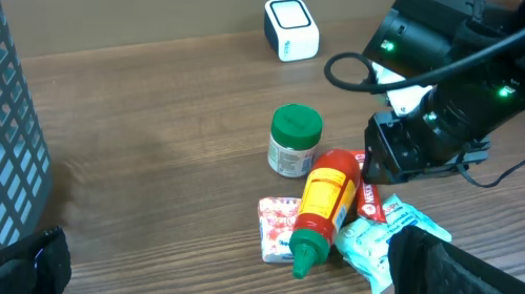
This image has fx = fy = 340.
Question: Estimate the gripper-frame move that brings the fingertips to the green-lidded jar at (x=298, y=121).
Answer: 8.2 cm right, 12.2 cm down, 33.1 cm forward

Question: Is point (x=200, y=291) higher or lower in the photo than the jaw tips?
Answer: lower

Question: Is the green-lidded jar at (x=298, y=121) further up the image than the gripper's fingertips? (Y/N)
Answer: Y

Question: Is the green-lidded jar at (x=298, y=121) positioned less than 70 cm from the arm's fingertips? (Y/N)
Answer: Y

